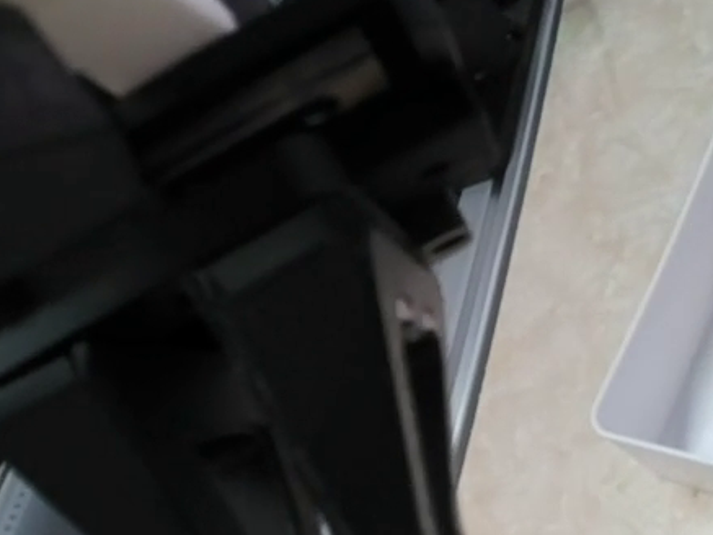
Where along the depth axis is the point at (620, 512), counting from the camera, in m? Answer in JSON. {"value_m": 0.278}
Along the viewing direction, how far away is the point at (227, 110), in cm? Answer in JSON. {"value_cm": 10.8}
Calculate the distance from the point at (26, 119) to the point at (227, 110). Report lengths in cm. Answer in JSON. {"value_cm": 5.5}
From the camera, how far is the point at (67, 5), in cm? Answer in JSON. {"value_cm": 7.9}
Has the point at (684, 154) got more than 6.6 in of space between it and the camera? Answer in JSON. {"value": true}
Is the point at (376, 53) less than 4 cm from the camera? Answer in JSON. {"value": false}
